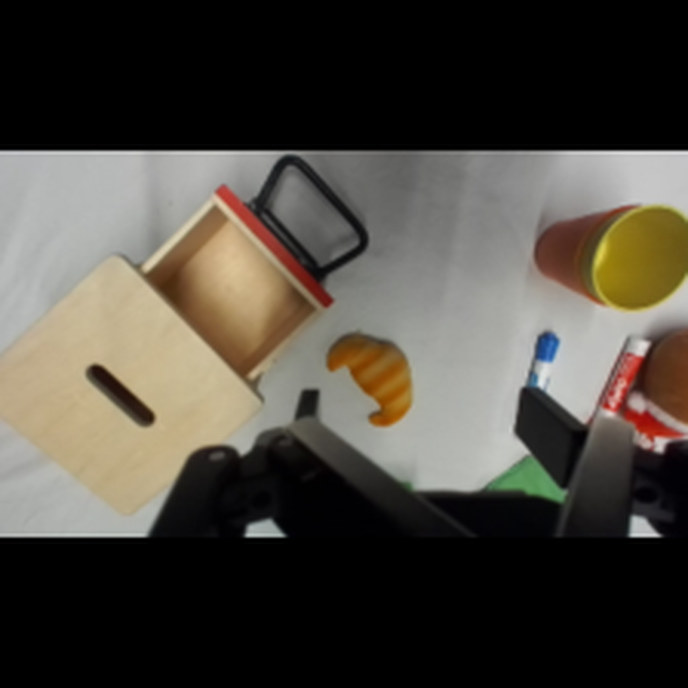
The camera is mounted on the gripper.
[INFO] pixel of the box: 115,385
